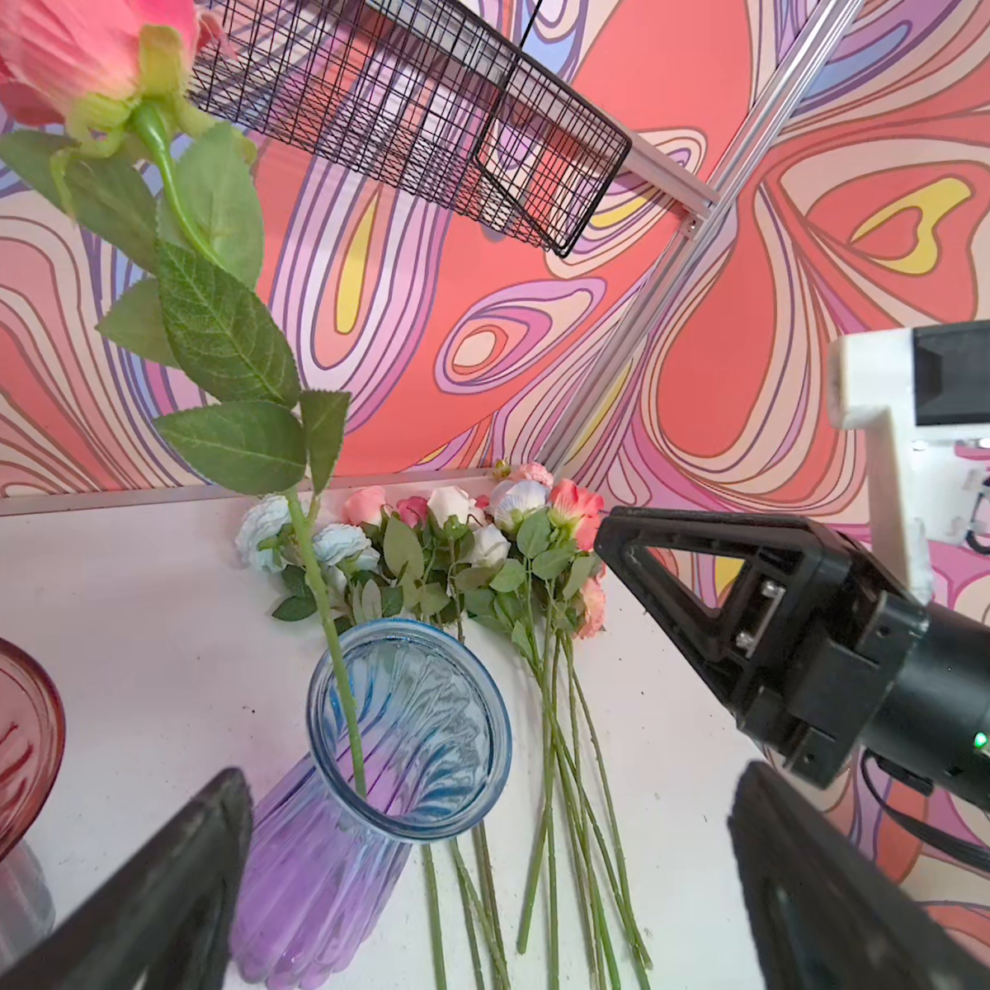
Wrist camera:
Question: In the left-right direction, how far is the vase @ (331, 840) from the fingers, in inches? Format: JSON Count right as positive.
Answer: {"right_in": -2.9}

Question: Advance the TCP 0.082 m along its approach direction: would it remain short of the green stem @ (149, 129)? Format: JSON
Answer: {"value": true}

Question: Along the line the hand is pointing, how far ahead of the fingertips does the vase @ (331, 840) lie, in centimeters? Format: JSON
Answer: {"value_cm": 10.9}

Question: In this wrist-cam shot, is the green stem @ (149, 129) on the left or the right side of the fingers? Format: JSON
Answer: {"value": "left"}

